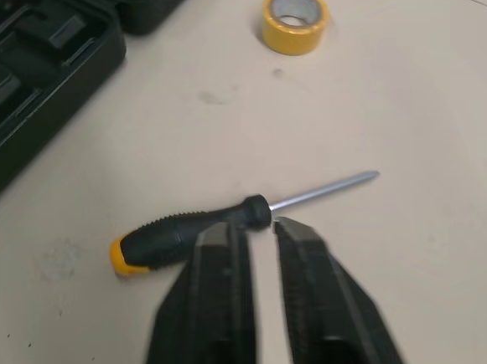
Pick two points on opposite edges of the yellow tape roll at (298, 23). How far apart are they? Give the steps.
True size ~ 4.1 cm
Endpoints: (263, 23), (325, 23)
Size in pixels = 325 - 263 = 62 px
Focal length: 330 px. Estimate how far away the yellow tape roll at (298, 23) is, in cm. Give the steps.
Depth = focal length * true size / size in pixels = 330 * 4.1 / 62 = 21.8 cm
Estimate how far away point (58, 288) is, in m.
0.169
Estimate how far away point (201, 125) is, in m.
0.206
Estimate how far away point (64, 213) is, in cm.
18.4
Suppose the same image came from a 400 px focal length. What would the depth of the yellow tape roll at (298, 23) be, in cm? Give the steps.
Depth = focal length * true size / size in pixels = 400 * 4.1 / 62 = 26.5 cm
